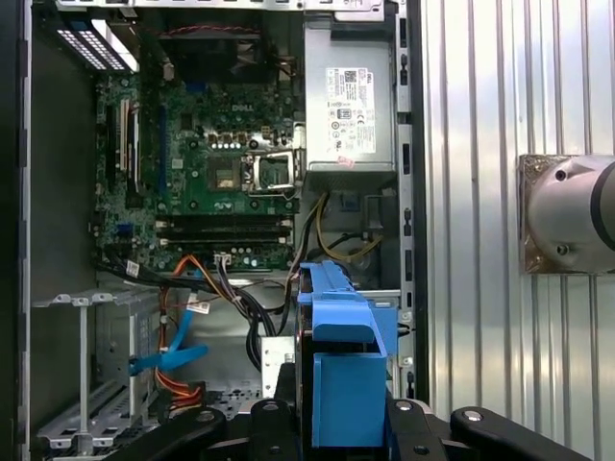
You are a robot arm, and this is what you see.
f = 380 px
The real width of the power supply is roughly 77 millimetres.
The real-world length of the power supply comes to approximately 115 millimetres.
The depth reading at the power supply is 341 millimetres.
